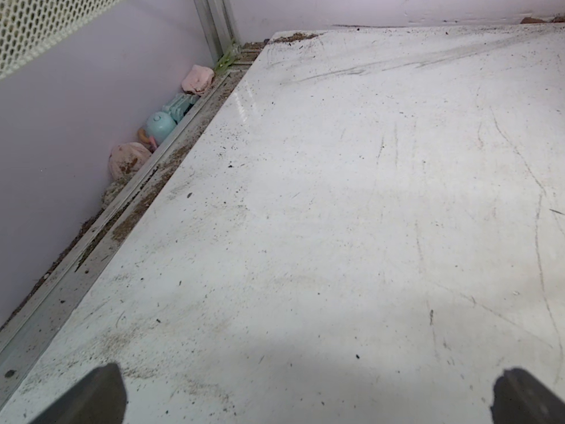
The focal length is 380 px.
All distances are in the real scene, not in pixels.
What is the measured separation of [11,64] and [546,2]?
426 mm

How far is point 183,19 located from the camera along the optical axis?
0.437 metres

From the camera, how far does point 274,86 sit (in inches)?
14.56

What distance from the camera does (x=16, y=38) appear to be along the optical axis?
15.9 centimetres

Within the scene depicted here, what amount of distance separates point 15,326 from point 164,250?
0.108 metres

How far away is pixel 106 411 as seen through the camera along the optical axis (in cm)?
9.5

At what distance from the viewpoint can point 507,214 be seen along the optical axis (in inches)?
8.59

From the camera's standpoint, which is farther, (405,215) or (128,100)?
(128,100)

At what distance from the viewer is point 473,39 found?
1.138 feet

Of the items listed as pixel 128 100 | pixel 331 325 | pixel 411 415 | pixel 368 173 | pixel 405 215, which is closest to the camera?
pixel 411 415

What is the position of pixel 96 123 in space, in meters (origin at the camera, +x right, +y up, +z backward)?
(-0.167, 0.077, -0.357)

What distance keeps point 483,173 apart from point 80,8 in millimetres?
243

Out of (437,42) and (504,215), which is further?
(437,42)

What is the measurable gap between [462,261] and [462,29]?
10.51 inches

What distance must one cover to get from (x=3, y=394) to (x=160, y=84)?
288 millimetres

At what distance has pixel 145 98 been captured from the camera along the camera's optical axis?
15.93 inches

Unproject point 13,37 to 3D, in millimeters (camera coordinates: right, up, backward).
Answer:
(-107, 66, -157)

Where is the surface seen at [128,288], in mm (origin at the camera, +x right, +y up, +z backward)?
(-93, -42, -251)

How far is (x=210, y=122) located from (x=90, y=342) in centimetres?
20.7

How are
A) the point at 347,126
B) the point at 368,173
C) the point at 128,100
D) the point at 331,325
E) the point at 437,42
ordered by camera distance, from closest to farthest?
the point at 331,325 → the point at 368,173 → the point at 347,126 → the point at 437,42 → the point at 128,100

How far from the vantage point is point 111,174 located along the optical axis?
0.377 meters

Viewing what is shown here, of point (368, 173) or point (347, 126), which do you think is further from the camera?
point (347, 126)

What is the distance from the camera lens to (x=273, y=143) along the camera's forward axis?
12.32 inches
